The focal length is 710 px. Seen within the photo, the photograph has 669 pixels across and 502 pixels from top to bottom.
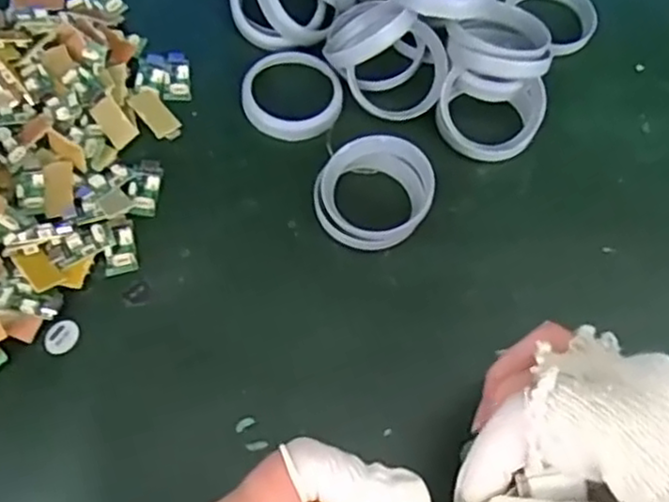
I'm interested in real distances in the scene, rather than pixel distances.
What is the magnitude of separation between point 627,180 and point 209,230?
0.793 ft

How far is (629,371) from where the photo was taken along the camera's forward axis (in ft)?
0.788

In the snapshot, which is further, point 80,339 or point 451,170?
point 451,170

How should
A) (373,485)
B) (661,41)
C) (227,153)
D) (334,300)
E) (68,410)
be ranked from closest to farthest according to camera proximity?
(373,485) → (68,410) → (334,300) → (227,153) → (661,41)

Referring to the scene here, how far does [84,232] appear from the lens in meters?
0.362

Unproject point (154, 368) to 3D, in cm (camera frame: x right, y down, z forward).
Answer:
(-8.6, 5.6, 33.8)

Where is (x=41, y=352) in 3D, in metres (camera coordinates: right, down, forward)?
(-0.141, 0.049, 0.340)

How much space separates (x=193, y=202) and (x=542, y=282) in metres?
0.194

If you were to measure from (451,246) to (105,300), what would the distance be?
183 millimetres

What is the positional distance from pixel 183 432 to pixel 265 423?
38 millimetres

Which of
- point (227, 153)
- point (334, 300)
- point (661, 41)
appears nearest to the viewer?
point (334, 300)

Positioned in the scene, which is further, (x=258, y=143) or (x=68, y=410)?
(x=258, y=143)

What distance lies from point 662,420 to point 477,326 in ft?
0.491

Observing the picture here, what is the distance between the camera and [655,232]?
393mm

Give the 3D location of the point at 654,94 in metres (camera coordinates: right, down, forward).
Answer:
(0.204, -0.100, 0.450)

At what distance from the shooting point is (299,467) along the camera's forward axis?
0.231m

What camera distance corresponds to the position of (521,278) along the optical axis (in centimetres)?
38.0

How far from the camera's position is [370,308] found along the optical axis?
36.4 cm

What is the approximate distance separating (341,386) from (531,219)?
14.7cm

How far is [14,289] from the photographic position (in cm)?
35.0

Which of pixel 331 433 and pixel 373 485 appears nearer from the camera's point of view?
pixel 373 485

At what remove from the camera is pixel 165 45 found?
1.433ft

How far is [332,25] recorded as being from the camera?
0.447m
